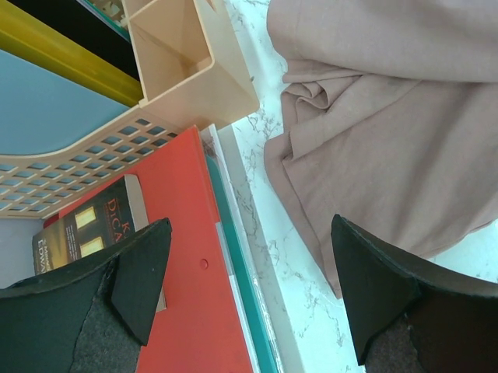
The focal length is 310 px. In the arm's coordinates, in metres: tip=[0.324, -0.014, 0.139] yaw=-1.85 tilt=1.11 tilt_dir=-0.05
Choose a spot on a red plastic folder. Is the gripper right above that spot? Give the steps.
Red plastic folder: pixel (196, 336)
Going straight down, the gripper lands at: (311, 233)
Offset right in the image ≈ -0.088 m
Offset up in the image ≈ -0.082 m
Image right, in the arm's axes = (cos(yaw), sin(yaw)) = (cos(-1.85), sin(-1.85)) = (-0.276, -0.961)
Image up, in the arm's axes = (-sin(yaw), cos(yaw)) = (0.961, -0.276)
Move = offset right × image right + offset up × image up = -0.088 × (-0.276, -0.961) + (-0.082) × (0.961, -0.276) = (-0.055, 0.107) m
Goal = tip + move = (0.324, -0.014) + (-0.055, 0.107) = (0.269, 0.093) m
Distance to move = √((-0.055)² + 0.107²) = 0.120 m
Lined up (within 0.02 m)? 0.120 ≥ 0.02, so no
